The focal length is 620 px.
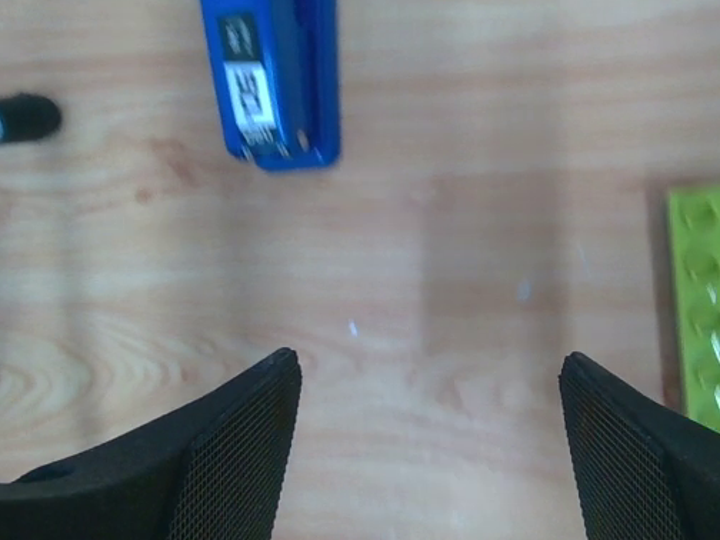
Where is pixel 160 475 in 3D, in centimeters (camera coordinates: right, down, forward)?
(-2.4, 2.5, 7.9)

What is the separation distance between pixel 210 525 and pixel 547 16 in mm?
187

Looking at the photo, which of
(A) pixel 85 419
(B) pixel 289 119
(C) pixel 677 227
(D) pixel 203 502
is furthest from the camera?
(A) pixel 85 419

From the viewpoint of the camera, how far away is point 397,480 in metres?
0.23

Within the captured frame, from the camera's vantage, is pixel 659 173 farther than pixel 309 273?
No

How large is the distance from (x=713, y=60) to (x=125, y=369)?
0.25 m

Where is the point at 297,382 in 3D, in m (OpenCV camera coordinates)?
(-0.015, 0.027, 0.153)

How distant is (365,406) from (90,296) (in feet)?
0.41

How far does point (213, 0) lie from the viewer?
197mm

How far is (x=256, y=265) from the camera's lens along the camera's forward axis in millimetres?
243

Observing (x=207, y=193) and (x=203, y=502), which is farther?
(x=207, y=193)

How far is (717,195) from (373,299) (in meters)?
0.12

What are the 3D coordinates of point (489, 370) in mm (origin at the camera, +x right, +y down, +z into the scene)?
(46, 36, 214)

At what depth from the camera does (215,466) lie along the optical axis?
0.10 meters

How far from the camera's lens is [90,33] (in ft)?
0.87

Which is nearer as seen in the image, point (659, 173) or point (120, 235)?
point (659, 173)

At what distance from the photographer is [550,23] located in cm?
20.4

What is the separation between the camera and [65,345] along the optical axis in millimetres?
275

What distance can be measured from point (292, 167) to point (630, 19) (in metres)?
0.13

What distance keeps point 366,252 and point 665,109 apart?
11.3 centimetres

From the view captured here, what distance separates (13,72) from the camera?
280 mm

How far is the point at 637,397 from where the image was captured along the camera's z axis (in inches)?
4.19

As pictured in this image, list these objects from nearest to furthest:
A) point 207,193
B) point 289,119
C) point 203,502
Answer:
point 203,502 → point 289,119 → point 207,193
